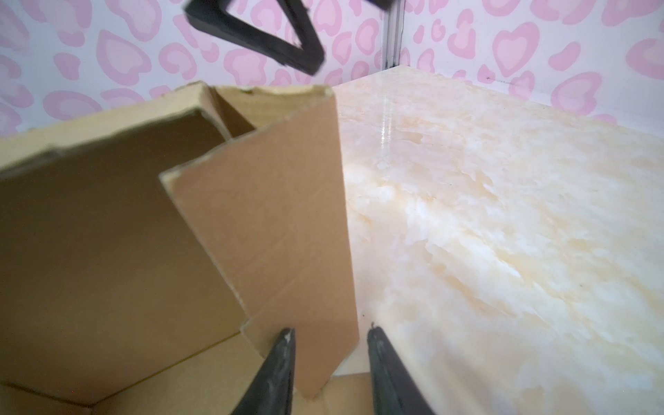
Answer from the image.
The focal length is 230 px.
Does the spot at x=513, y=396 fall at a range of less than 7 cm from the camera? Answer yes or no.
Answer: No
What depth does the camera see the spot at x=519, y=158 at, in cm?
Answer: Approximately 28.5 cm
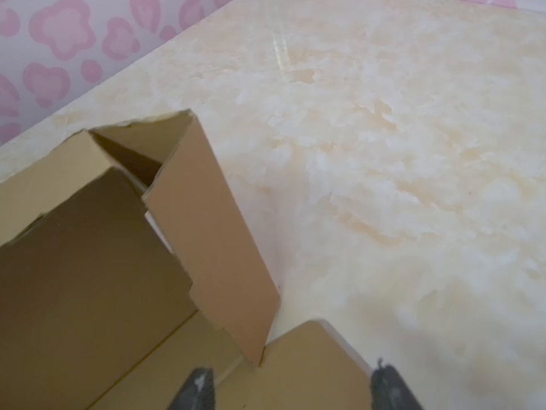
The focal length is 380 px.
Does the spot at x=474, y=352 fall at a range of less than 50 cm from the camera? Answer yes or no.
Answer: Yes
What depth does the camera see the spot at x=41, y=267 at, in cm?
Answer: Approximately 19.3 cm
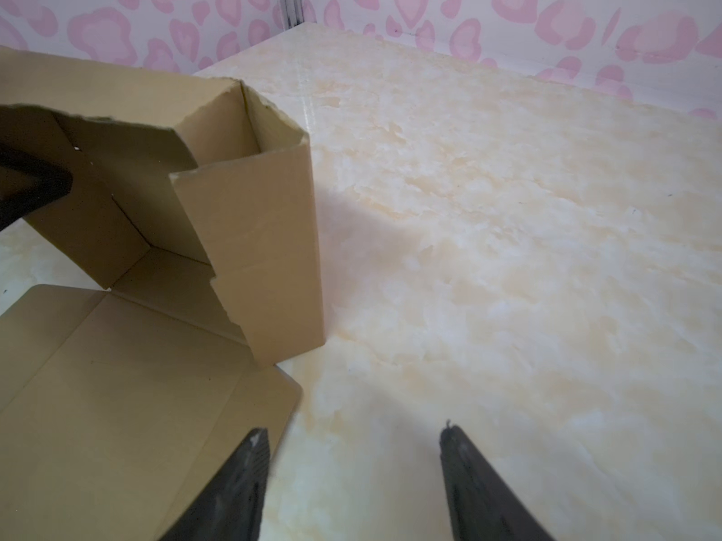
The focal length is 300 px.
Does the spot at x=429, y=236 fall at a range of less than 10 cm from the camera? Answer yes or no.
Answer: No
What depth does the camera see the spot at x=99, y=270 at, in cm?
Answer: Approximately 24.6 cm
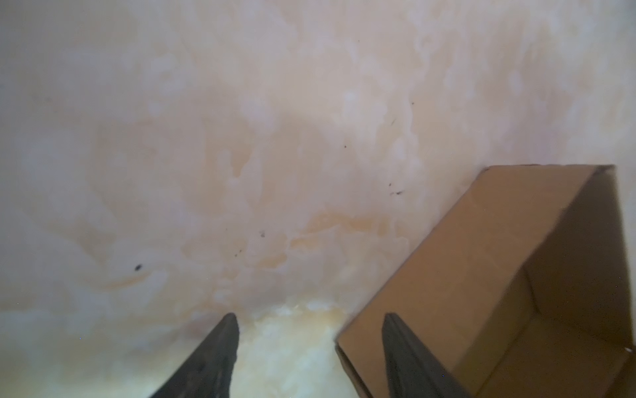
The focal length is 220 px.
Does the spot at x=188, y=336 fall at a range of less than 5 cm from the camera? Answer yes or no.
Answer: No
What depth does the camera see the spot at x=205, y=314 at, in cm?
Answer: Approximately 10.0 cm
